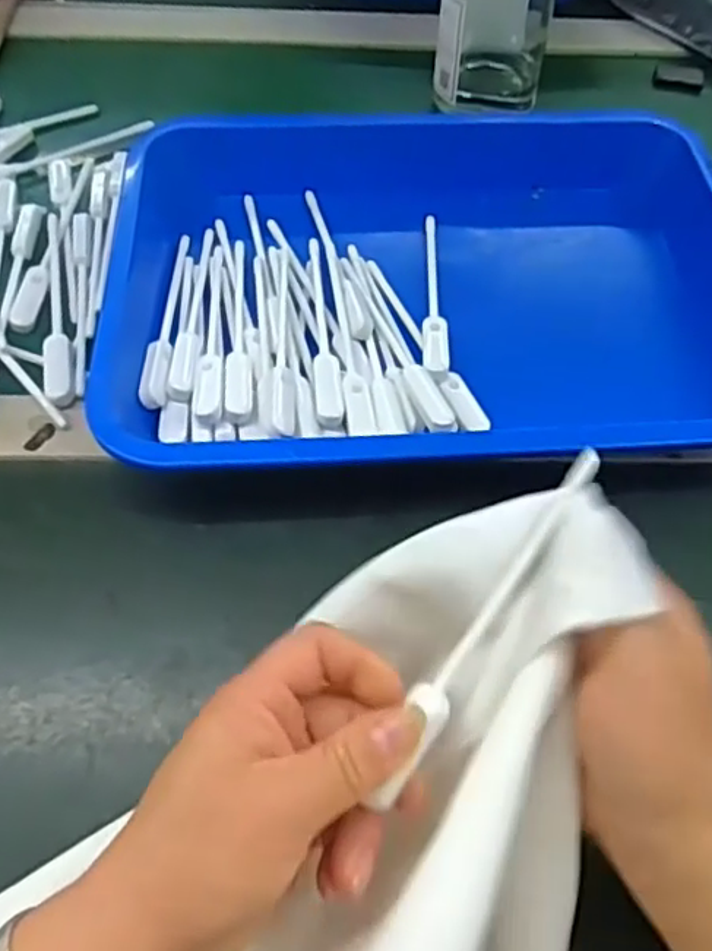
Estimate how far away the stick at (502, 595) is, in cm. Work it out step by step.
Edge pixels: (581, 452), (369, 808)
Physical size ~ 14.4 cm
Apparent size = sqrt((581 - 369)**2 + (808 - 452)**2) = 414 px
Focal length ~ 810 px
Depth = focal length * physical size / apparent size = 810 * 14.4 / 414 = 28.2 cm
